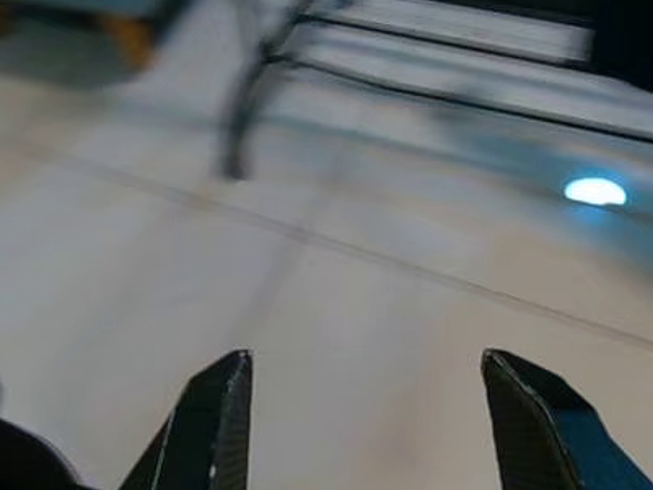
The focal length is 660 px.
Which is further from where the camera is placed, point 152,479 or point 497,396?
point 497,396

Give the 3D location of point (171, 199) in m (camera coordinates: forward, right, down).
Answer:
(0.959, -0.227, -0.067)

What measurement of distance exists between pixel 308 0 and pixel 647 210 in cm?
59.5

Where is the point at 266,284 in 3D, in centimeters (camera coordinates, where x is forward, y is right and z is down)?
(86.5, -8.0, 5.2)

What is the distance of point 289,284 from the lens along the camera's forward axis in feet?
2.836

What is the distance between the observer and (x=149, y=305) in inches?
33.39

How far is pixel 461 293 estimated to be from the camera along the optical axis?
84.9cm

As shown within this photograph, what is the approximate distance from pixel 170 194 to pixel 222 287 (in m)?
0.189

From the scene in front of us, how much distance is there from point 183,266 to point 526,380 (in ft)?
2.694

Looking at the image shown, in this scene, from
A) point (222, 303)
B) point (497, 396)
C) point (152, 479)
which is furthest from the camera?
point (222, 303)

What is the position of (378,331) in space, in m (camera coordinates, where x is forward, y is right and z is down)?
(0.819, 0.066, 0.109)

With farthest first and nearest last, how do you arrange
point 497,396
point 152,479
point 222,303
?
point 222,303 > point 497,396 > point 152,479

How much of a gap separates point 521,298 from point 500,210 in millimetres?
145

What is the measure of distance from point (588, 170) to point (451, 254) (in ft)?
0.863

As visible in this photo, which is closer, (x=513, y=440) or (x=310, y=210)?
(x=513, y=440)

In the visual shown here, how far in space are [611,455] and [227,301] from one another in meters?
0.791

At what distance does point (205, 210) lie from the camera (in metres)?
0.943

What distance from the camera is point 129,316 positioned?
83.9cm

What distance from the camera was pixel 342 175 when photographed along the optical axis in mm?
980

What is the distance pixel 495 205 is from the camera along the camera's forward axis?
934 mm

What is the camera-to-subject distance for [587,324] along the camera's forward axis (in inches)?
32.37

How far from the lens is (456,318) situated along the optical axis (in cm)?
82.7
